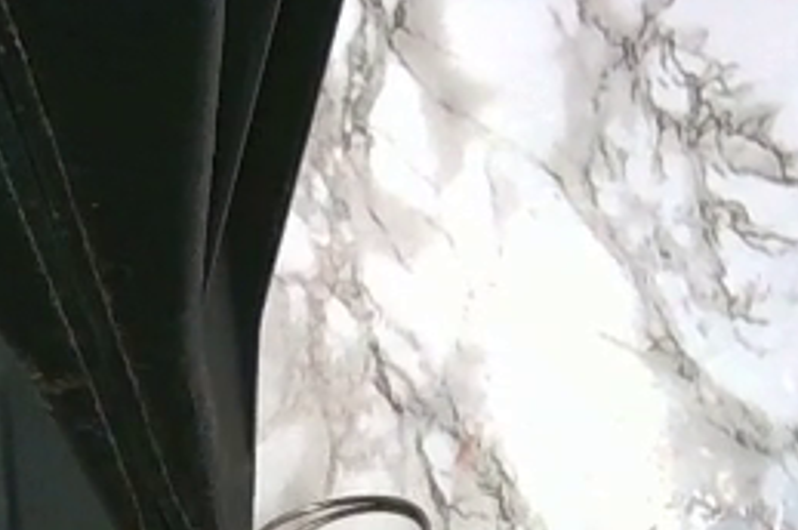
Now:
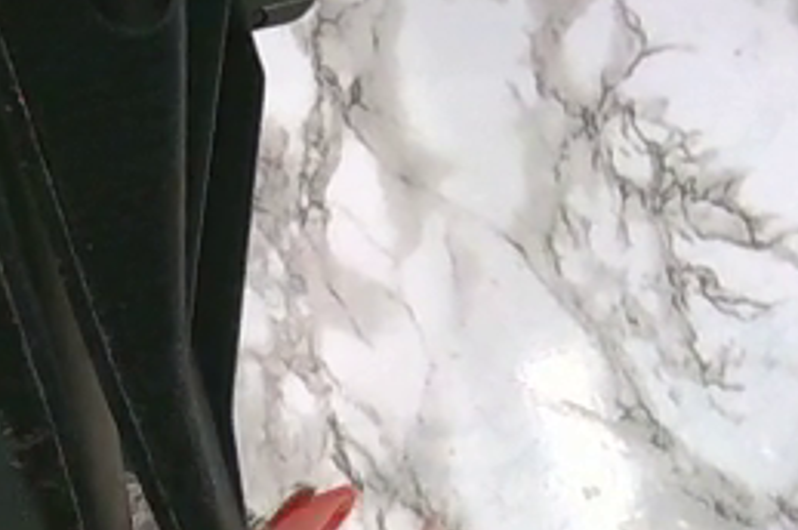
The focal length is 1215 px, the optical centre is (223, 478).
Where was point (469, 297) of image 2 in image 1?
[508, 226]
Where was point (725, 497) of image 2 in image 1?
[745, 427]
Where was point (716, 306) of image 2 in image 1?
[745, 241]
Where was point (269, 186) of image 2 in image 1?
[317, 109]
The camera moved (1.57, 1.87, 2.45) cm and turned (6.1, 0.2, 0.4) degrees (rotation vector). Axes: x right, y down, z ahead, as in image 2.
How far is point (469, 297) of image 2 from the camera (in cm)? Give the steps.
In image 1: (508, 226)
Lens distortion: small
Without the rotation = (508, 226) rotated by (-6.1, -0.2, -0.4) degrees = (498, 357)
Disparity in y = 357 - 297 = 60 px
Pixels from centre = 357 - 478 = -121 px
Depth = (focal length · move down - pixels from centre · move ahead) / disparity = (1215 · 1.87 - (-121) · 2.45) / 60 = (2272.05 - (-296.45)) / 60 = 2568.5 / 60 = 42.8 cm
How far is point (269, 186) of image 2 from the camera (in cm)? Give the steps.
In image 1: (317, 109)
Lens distortion: small
Without the rotation = (317, 109) rotated by (-6.1, -0.2, -0.4) degrees = (308, 246)
Disparity in y = 246 - 186 = 60 px
Pixels from centre = 246 - 478 = -232 px
Depth = (focal length · move down - pixels from centre · move ahead) / disparity = (1215 · 1.87 - (-232) · 2.45) / 60 = (2272.05 - (-568.4)) / 60 = 2840.45 / 60 = 47.3 cm
